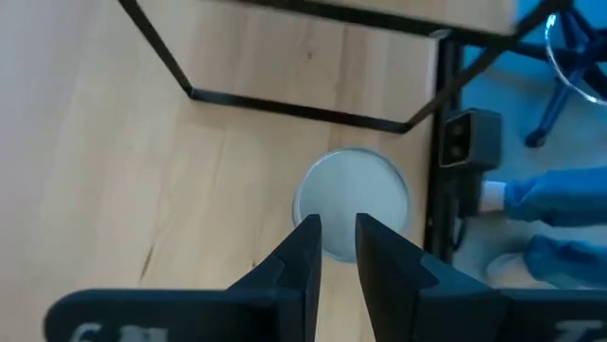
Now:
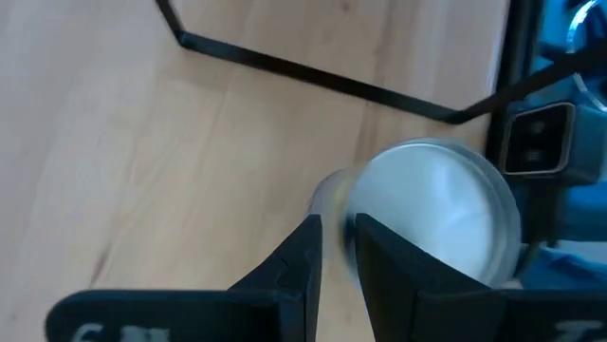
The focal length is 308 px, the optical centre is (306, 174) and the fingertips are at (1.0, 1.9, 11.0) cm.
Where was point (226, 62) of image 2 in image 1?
[225, 106]
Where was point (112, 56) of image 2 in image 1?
[142, 111]
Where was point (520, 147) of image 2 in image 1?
[449, 146]
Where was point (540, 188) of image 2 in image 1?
[463, 175]
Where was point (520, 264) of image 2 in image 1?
[458, 235]
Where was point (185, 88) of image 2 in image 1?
[196, 129]
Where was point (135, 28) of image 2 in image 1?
[156, 89]
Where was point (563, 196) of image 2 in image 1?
[479, 179]
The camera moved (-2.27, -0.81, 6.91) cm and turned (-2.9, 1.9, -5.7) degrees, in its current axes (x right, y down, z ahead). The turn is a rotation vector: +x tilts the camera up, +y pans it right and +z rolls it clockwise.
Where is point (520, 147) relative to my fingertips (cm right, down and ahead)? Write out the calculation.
Same point in image 1: (449, 146)
Lens distortion: small
With the camera's turn undone = (449, 146) rotated by (2.9, -1.9, 5.7) degrees = (440, 144)
Disparity in x = 440 - 520 = -80 px
Pixels from centre = 440 - 306 = 134 px
Depth = (focal length * move right - pixels from centre * move ahead) / disparity = (308 * (-2.27) - 134 * 6.91) / (-80) = (-699.16 - 925.94) / (-80) = -1625.1 / (-80) = 20.3 cm
Right of the camera ~ 14.3 cm
Down from the camera ~ -1.8 cm
Offset = (right, down, depth) - fingertips = (14.3, -1.8, 20.3) - (1.0, 1.9, 11.0) = (13.3, -3.7, 9.3) cm
Between the fingers? no
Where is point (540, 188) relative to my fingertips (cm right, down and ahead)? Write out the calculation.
Same point in image 1: (463, 175)
Lens distortion: small
With the camera's turn undone = (463, 175) rotated by (2.9, -1.9, 5.7) degrees = (450, 174)
Disparity in x = 450 - 540 = -90 px
Pixels from centre = 450 - 306 = 144 px
Depth = (focal length * move right - pixels from centre * move ahead) / disparity = (308 * (-2.27) - 144 * 6.91) / (-90) = (-699.16 - 995.04) / (-90) = -1694.2 / (-90) = 18.8 cm
Right of the camera ~ 14.5 cm
Down from the camera ~ 0.9 cm
Offset = (right, down, depth) - fingertips = (14.5, 0.9, 18.8) - (1.0, 1.9, 11.0) = (13.5, -1.0, 7.8) cm
Between the fingers? no
